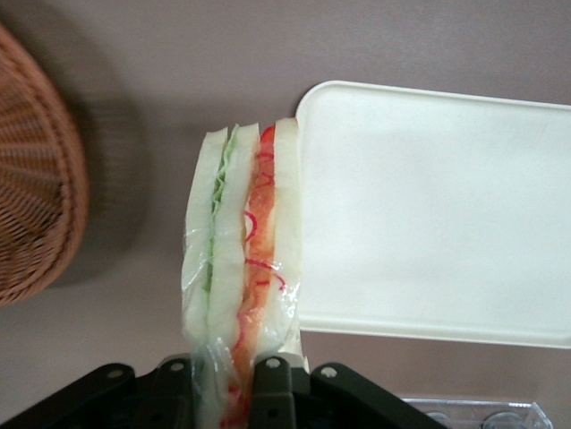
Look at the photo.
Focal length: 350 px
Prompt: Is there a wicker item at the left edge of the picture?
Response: Yes, part of a brown wicker item is visible at the left edge.

Prompt: At what distance from the camera does the wrapped sandwich near (238,267) appear, in centimetres? Roughly is fine. Return JSON.
Response: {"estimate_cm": 12}

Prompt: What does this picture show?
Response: A black gripper is at a sandwich in clear wrapping, with a white tray to the right and part of a brown woven basket to the left on a greyish surface.

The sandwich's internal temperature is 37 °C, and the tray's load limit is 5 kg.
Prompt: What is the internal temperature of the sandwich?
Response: The sandwich's internal temperature is 37 °C.

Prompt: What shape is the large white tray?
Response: It is a rectangle with rounded corners.

